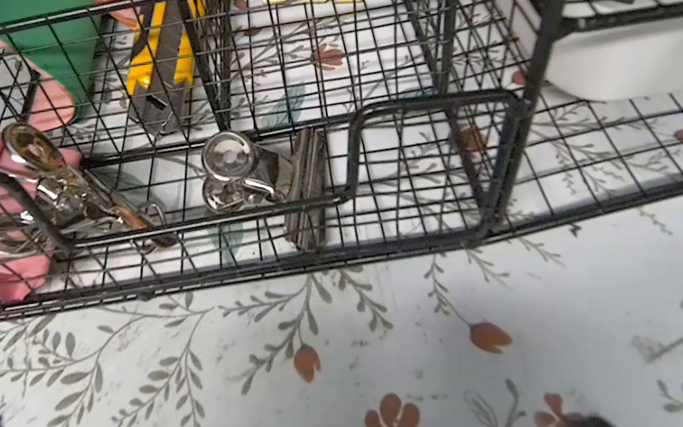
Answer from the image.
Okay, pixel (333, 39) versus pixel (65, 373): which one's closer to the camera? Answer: Pixel (65, 373).
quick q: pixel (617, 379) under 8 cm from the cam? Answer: No.
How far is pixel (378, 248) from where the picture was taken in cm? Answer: About 20.9 cm.
